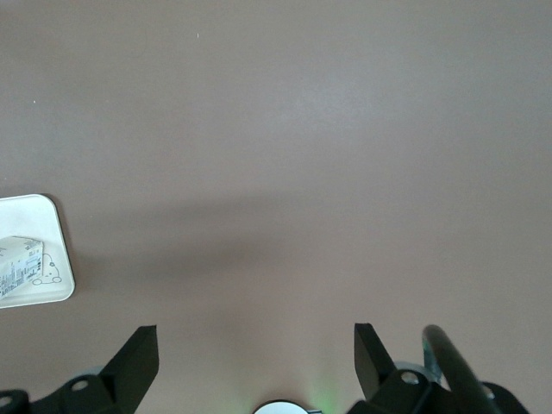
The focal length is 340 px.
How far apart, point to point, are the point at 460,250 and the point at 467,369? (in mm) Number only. 573
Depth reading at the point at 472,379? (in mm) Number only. 116
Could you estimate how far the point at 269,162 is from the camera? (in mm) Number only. 625
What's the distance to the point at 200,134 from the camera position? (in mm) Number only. 616
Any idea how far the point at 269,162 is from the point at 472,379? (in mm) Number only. 536
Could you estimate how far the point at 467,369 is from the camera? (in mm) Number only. 150
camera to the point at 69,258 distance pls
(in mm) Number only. 660
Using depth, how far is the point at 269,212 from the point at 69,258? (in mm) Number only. 411
